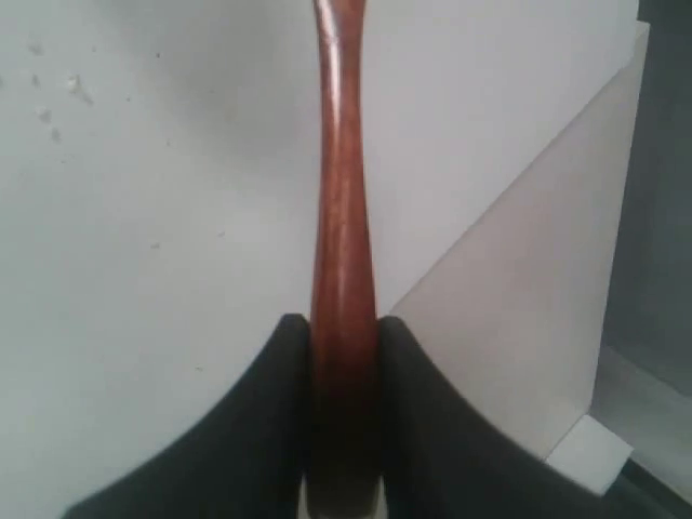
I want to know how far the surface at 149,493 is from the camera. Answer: approximately 0.060 m
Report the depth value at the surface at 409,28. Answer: approximately 0.326 m
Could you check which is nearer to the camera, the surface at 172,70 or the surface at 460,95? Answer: the surface at 172,70
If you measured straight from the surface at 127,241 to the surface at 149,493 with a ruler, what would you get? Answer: approximately 0.217 m
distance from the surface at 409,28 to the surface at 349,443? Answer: approximately 0.280 m
